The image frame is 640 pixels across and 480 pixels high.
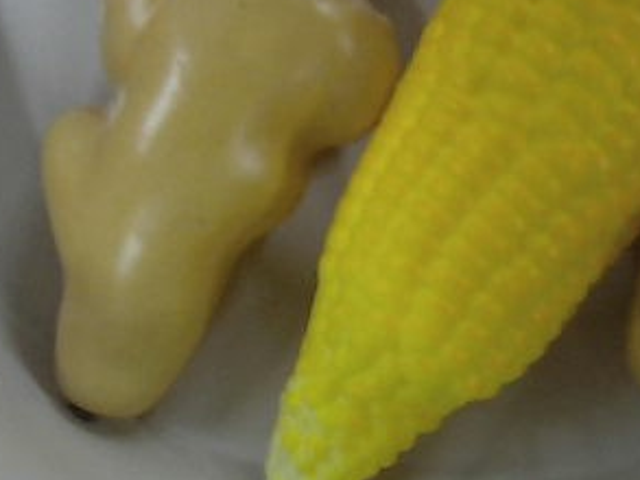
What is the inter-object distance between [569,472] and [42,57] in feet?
0.38

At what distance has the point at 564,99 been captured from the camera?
0.14 m

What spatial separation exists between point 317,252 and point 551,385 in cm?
4.8

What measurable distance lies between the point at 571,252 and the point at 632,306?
0.02 m

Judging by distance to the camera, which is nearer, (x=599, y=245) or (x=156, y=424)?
(x=599, y=245)

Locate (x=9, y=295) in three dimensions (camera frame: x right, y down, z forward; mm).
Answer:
(-51, 10, 177)

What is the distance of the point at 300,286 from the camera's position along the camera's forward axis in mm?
180

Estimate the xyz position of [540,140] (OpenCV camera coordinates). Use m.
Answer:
(0.031, -0.014, 0.140)

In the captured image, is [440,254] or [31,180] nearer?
[440,254]

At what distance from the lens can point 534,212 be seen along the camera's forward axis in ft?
0.47

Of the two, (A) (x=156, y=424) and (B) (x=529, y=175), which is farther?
(A) (x=156, y=424)

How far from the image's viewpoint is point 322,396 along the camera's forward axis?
0.508 ft

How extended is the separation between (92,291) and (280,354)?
0.117 ft

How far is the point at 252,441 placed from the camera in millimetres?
178

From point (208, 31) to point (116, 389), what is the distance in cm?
5.7

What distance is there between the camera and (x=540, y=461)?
0.572 ft

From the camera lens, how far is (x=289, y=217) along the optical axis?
16.6cm

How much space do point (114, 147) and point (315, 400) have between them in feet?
0.16

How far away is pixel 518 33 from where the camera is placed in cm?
14.0

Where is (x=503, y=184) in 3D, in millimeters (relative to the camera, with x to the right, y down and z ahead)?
(26, -8, 142)

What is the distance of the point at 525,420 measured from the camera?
0.18 m
